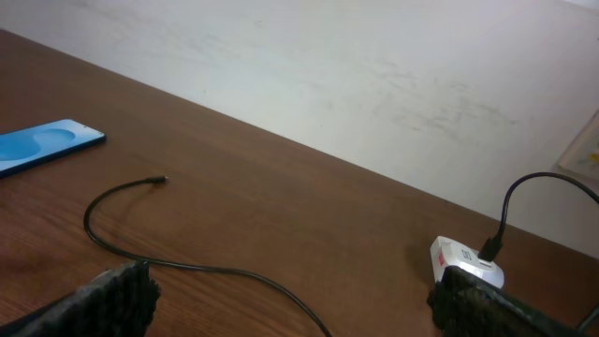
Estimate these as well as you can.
How much farther forward along the gripper's axis is the phone than the fingertips? Answer in cm. Answer: 28.7 centimetres
Tell me the sideways distance I'd have to cover to line up with the phone. Answer in cm. Answer: left by 33.2 centimetres
